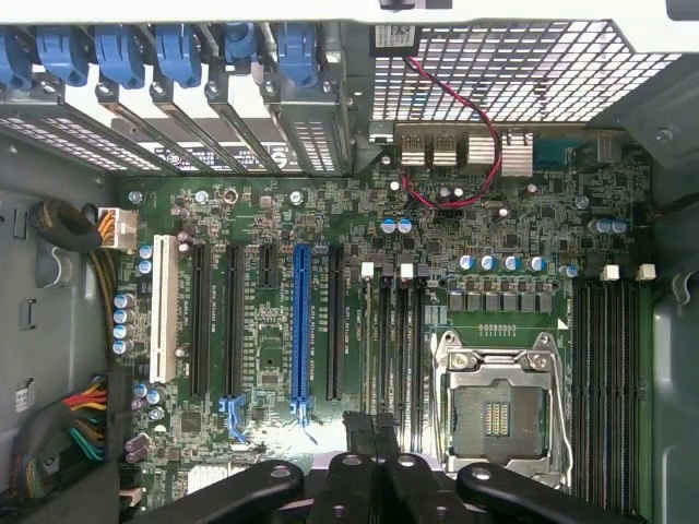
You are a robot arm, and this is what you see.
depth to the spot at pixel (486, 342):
25.4 centimetres
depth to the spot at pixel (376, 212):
26.0 centimetres
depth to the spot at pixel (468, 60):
15.8 centimetres
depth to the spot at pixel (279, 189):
26.3 centimetres
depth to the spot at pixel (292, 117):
16.5 centimetres
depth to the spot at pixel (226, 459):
25.8 centimetres
